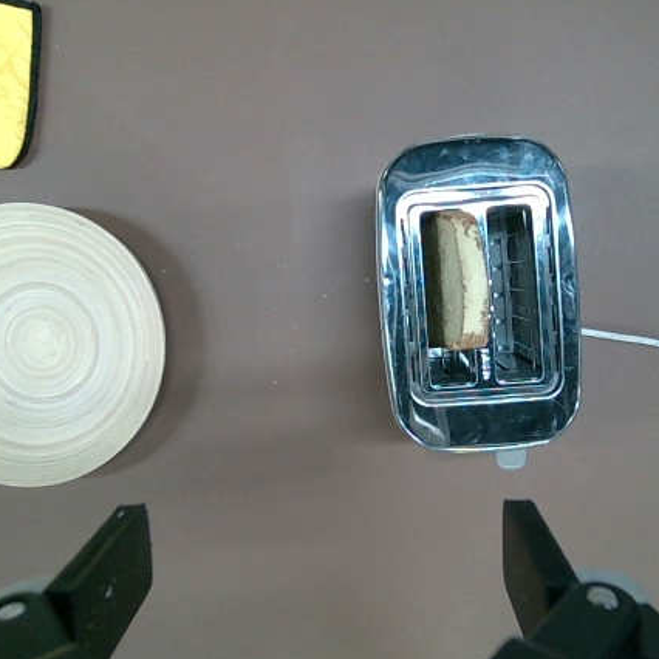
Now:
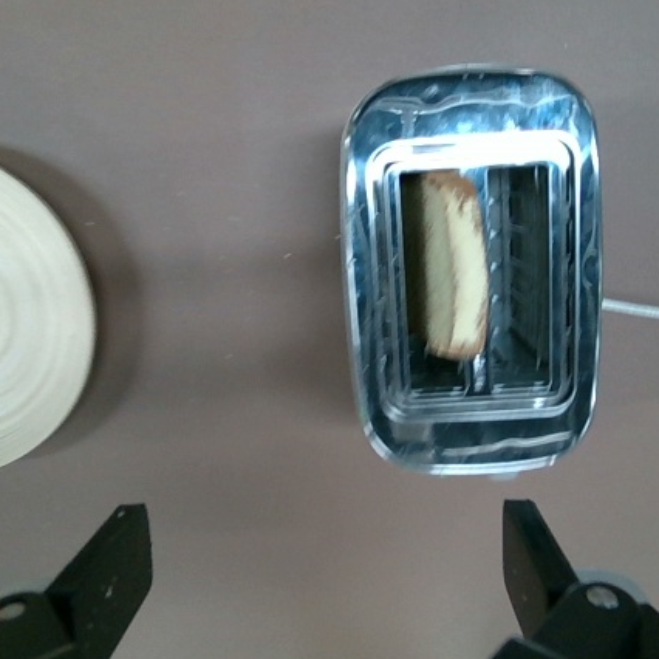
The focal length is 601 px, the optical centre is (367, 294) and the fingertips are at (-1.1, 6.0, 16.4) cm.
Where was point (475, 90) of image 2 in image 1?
[474, 151]
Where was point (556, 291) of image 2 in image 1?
[543, 301]
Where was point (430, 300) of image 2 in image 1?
[445, 309]
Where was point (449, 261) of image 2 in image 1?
[458, 272]
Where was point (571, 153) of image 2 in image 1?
[548, 196]
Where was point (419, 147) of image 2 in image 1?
[434, 193]
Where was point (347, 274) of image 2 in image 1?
[380, 290]
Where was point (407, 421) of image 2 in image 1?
[430, 405]
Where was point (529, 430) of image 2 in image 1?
[528, 414]
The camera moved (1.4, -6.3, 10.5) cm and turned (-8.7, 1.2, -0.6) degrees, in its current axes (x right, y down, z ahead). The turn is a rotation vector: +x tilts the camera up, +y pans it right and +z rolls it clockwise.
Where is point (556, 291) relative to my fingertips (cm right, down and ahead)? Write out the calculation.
Same point in image 1: (543, 301)
Lens distortion: small
With the camera's turn undone = (543, 301) rotated by (8.7, -1.2, 0.6) degrees = (531, 211)
Disparity in y = 211 − 291 = -80 px
Pixels from centre = 211 − 294 = -83 px
Depth = (focal length × move down − pixels from centre × move ahead) / disparity = (601 × (-6.3) − (-83) × 10.5) / (-80) = (-3786.3 − (-871.5)) / (-80) = -2914.8 / (-80) = 36.4 cm
Right of the camera = (x − centre x) × depth / focal length = (556 − 367) × 36.4 / 601 = 11.4 cm
Down from the camera = (y − centre y) × depth / focal length = (291 − 294) × 36.4 / 601 = -0.2 cm
From the fingertips = (right, down, depth) − fingertips = (11.4, -0.2, 36.4) − (-1.1, 6.0, 16.4) = (12.5, -6.2, 20.0) cm
Between the fingers? no
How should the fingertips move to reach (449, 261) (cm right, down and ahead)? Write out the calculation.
Same point in image 1: (458, 272)
Lens distortion: small
With the camera's turn undone = (458, 272) rotated by (8.7, -1.2, 0.6) degrees = (447, 181)
Disparity in y = 181 − 261 = -80 px
Pixels from centre = 181 − 294 = -113 px
Depth = (focal length × move down − pixels from centre × move ahead) / disparity = (601 × (-6.3) − (-113) × 10.5) / (-80) = (-3786.3 − (-1186.5)) / (-80) = -2599.8 / (-80) = 32.5 cm
Right of the camera = (x − centre x) × depth / focal length = (449 − 367) × 32.5 / 601 = 4.4 cm
Down from the camera = (y − centre y) × depth / focal length = (261 − 294) × 32.5 / 601 = -1.8 cm
From the fingertips = (right, down, depth) − fingertips = (4.4, -1.8, 32.5) − (-1.1, 6.0, 16.4) = (5.5, -7.8, 16.1) cm
Between the fingers? no
